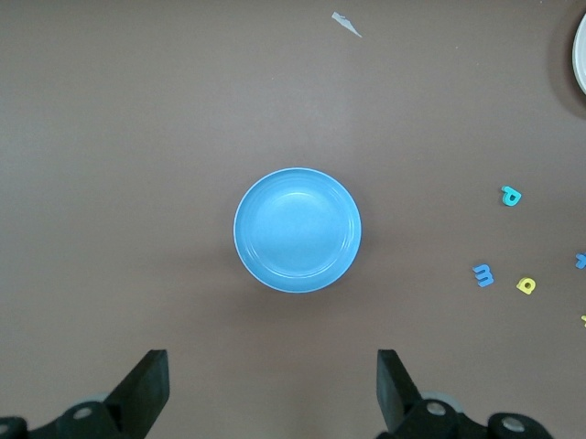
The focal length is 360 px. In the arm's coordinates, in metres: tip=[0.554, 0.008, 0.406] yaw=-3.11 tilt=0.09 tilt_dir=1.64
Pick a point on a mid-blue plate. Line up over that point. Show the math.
Mid-blue plate: pixel (297, 230)
Going straight down, the gripper lands at: (288, 217)
Error right in the image ~ 0.013 m
Error up in the image ~ -0.019 m
Image right, in the arm's axes = (cos(yaw), sin(yaw)) = (cos(-3.11), sin(-3.11)) = (-1.000, -0.032)
Image up, in the arm's axes = (-sin(yaw), cos(yaw)) = (0.032, -1.000)
Move = error right * image right + error up * image up = 0.013 * (-1.000, -0.032) + (-0.019) * (0.032, -1.000) = (-0.014, 0.019) m
Goal = tip + move = (0.554, 0.008) + (-0.014, 0.019) = (0.540, 0.027) m
Distance to move = sqrt((-0.014)**2 + 0.019**2) = 0.024 m
Already lined up (within 0.02 m)? 0.024 >= 0.02, so no
